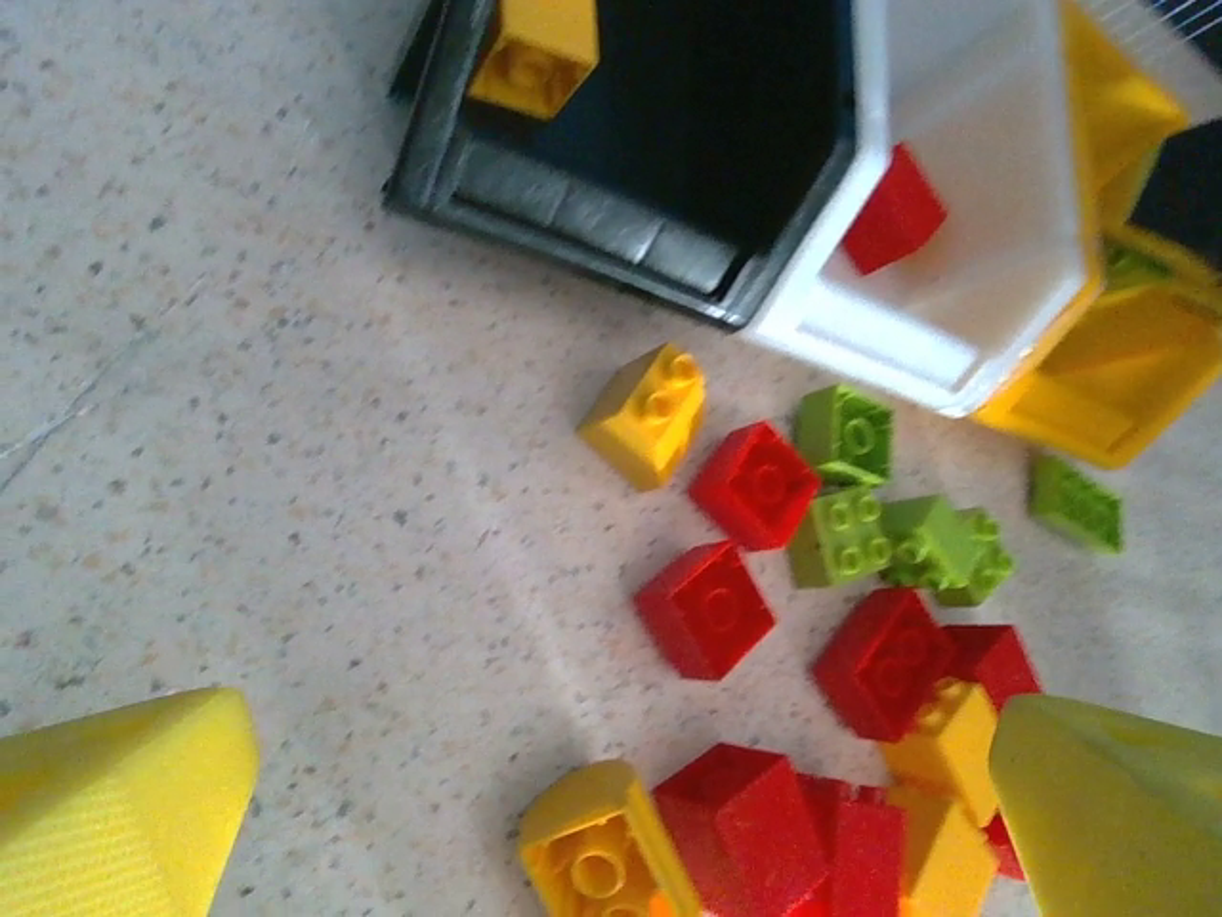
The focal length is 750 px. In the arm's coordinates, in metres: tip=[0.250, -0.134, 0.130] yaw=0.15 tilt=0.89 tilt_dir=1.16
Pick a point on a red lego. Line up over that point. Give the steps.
Red lego: pixel (757, 488)
Where the gripper would land: (368, 684)
Gap right in the image ≈ 0.116 m
Gap up in the image ≈ 0.061 m
Image right, in the arm's axes = (cos(yaw), sin(yaw)) = (cos(0.15), sin(0.15)) = (0.989, 0.149)
Image up, in the arm's axes = (-sin(yaw), cos(yaw)) = (-0.149, 0.989)
Move = gap right × image right + gap up × image up = 0.116 × (0.989, 0.149) + 0.061 × (-0.149, 0.989) = (0.106, 0.078) m
Goal = tip + move = (0.250, -0.134) + (0.106, 0.078) = (0.356, -0.056) m
Length of the move = √(0.106² + 0.078²) = 0.132 m
Lined up already (within 0.02 m)? 0.132 ≥ 0.02, so no
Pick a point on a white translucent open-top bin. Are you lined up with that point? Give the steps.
White translucent open-top bin: pixel (965, 48)
Where the gripper would land: (368, 684)
Gap right in the image ≈ 0.225 m
Gap up in the image ≈ 0.269 m
Image right, in the arm's axes = (cos(yaw), sin(yaw)) = (cos(0.15), sin(0.15)) = (0.989, 0.149)
Image up, in the arm's axes = (-sin(yaw), cos(yaw)) = (-0.149, 0.989)
Move = gap right × image right + gap up × image up = 0.225 × (0.989, 0.149) + 0.269 × (-0.149, 0.989) = (0.182, 0.300) m
Goal = tip + move = (0.250, -0.134) + (0.182, 0.300) = (0.432, 0.166) m
Length of the move = √(0.182² + 0.300²) = 0.351 m
Lined up (within 0.02 m)? 0.351 ≥ 0.02, so no
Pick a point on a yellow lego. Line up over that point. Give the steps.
Yellow lego: pixel (642, 421)
Where the gripper would land: (368, 684)
Gap right in the image ≈ 0.065 m
Gap up in the image ≈ 0.075 m
Image right, in the arm's axes = (cos(yaw), sin(yaw)) = (cos(0.15), sin(0.15)) = (0.989, 0.149)
Image up, in the arm's axes = (-sin(yaw), cos(yaw)) = (-0.149, 0.989)
Move = gap right × image right + gap up × image up = 0.065 × (0.989, 0.149) + 0.075 × (-0.149, 0.989) = (0.053, 0.084) m
Goal = tip + move = (0.250, -0.134) + (0.053, 0.084) = (0.303, -0.050) m
Length of the move = √(0.053² + 0.084²) = 0.099 m
Lined up already (within 0.02 m)? 0.099 ≥ 0.02, so no
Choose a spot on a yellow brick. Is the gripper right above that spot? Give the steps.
Yellow brick: pixel (940, 755)
Where the gripper would land: (368, 684)
Gap right in the image ≈ 0.191 m
Gap up in the image ≈ -0.027 m
Image right, in the arm's axes = (cos(yaw), sin(yaw)) = (cos(0.15), sin(0.15)) = (0.989, 0.149)
Image up, in the arm's axes = (-sin(yaw), cos(yaw)) = (-0.149, 0.989)
Move = gap right × image right + gap up × image up = 0.191 × (0.989, 0.149) + (-0.027) × (-0.149, 0.989) = (0.193, 0.002) m
Goal = tip + move = (0.250, -0.134) + (0.193, 0.002) = (0.443, -0.132) m
Length of the move = √(0.193² + 0.002²) = 0.193 m
Lined up (within 0.02 m)? 0.193 ≥ 0.02, so no
